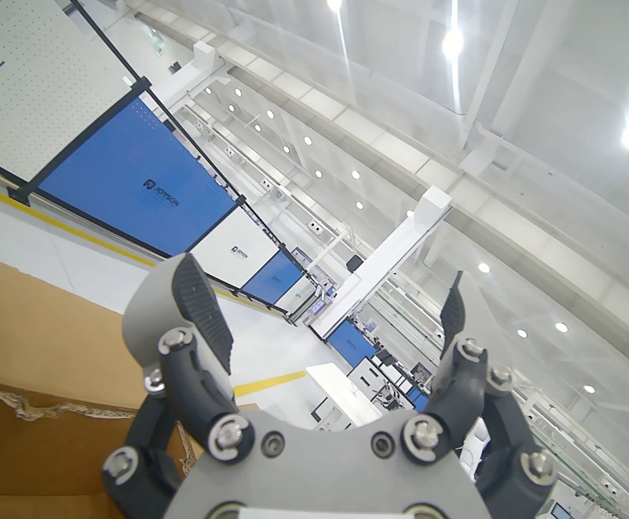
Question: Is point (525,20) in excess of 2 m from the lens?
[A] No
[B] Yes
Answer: B

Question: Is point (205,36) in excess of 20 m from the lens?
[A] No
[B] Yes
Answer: A

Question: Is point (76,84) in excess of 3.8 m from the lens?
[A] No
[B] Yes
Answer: A

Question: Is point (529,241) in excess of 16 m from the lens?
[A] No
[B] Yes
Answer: A

